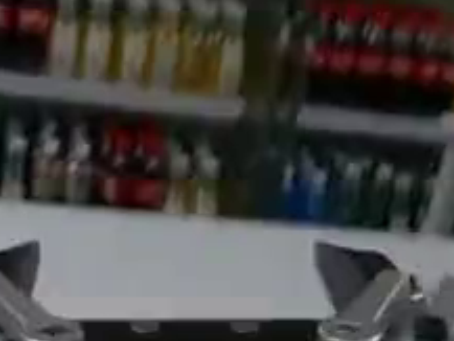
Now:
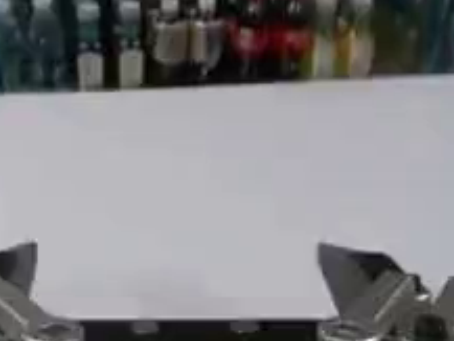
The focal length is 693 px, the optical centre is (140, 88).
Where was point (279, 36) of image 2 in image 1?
[138, 186]
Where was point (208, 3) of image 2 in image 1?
[83, 150]
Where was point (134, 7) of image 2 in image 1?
[22, 145]
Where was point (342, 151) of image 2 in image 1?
[99, 249]
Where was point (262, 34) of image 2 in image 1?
[124, 183]
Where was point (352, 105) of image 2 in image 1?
[120, 225]
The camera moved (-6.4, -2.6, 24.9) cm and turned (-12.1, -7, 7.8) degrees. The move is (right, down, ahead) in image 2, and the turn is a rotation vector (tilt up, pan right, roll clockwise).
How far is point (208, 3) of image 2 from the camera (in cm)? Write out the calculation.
Same point in image 1: (83, 150)
Lens distortion: small
Without the rotation = (83, 150) rotated by (12.1, 7, -7.8) degrees = (167, 5)
Shift in x = 167 - 208 = -41 px
Pixels from centre = 167 - 140 = 27 px
Depth = (focal length × move right - pixels from centre × move ahead) / shift = (693 × (-6.4) - 27 × 24.9) / (-41) = (-4435.2 - 672.3) / (-41) = -5107.5 / (-41) = 124.6 cm
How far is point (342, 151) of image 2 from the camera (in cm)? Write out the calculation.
Same point in image 1: (99, 249)
Lens distortion: small
Without the rotation = (99, 249) rotated by (12.1, 7, -7.8) degrees = (196, 98)
Shift in x = 196 - 342 = -146 px
Pixels from centre = 196 - 140 = 56 px
Depth = (focal length × move right - pixels from centre × move ahead) / shift = (693 × (-6.4) - 56 × 24.9) / (-146) = (-4435.2 - 1394.4) / (-146) = -5829.6 / (-146) = 39.9 cm
